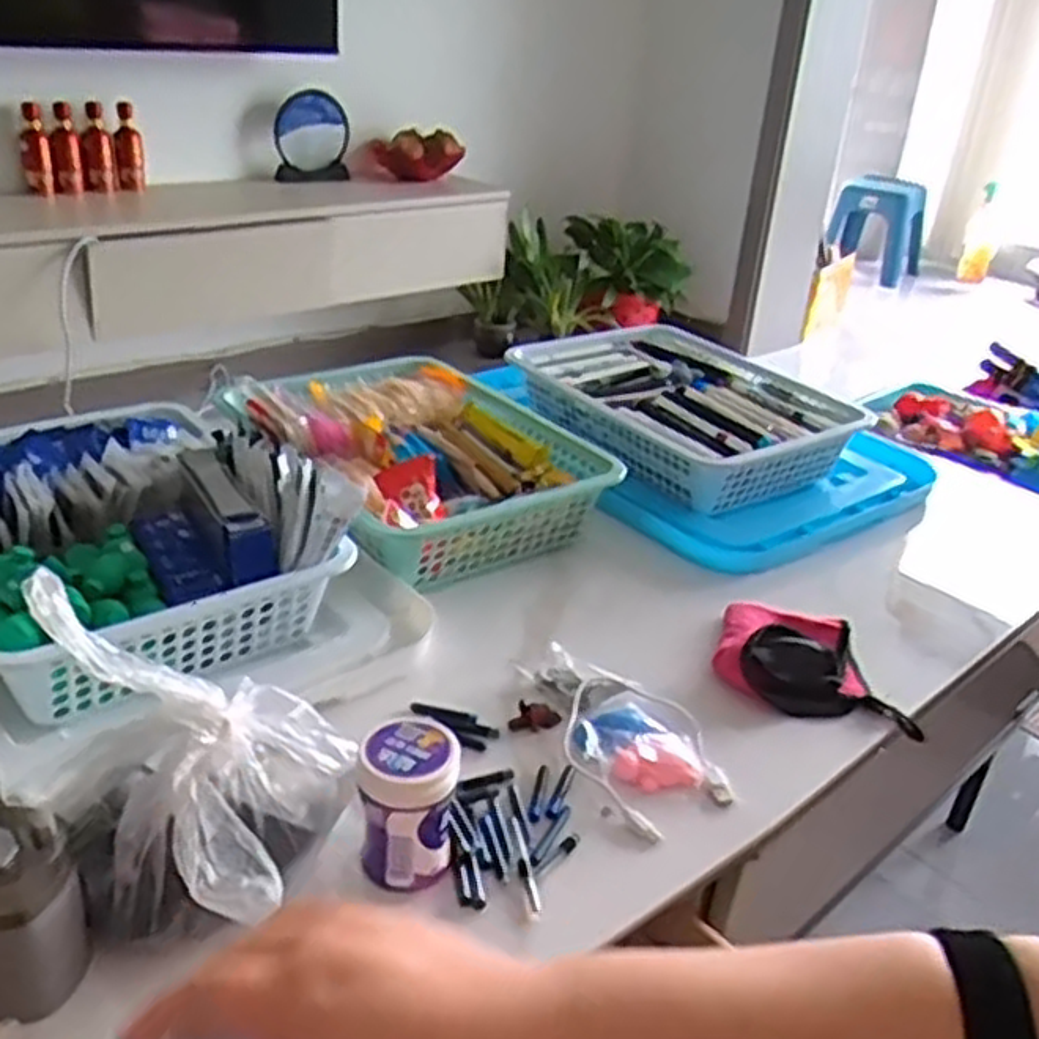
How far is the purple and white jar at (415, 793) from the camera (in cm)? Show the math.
Opposite edges: (415, 716), (396, 891)
True span ~ 9.6 cm
Span in pixels = sqrt((415 - 396)**2 + (891 - 716)**2) = 176 px
Focal length ~ 1010 px
Depth = focal length * true span / span in pixels = 1010 * 9.6 / 176 = 55.1 cm
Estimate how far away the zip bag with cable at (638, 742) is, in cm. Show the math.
Opposite edges: (550, 643), (662, 838)
True span ~ 15.0 cm
Span in pixels = sqrt((662 - 550)**2 + (838 - 643)**2) = 225 px
Depth = focal length * true span / span in pixels = 1010 * 15.0 / 225 = 67.3 cm
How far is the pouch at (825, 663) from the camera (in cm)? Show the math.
Opposite edges: (719, 678), (909, 717)
True span ~ 14.5 cm
Span in pixels = sqrt((909 - 719)**2 + (717 - 678)**2) = 194 px
Depth = focal length * true span / span in pixels = 1010 * 14.5 / 194 = 75.5 cm
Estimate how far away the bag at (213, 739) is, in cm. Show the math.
Opposite edges: (21, 589), (357, 761)
True span ~ 19.2 cm
Span in pixels = sqrt((357 - 21)**2 + (761 - 589)**2) = 377 px
Depth = focal length * true span / span in pixels = 1010 * 19.2 / 377 = 51.4 cm
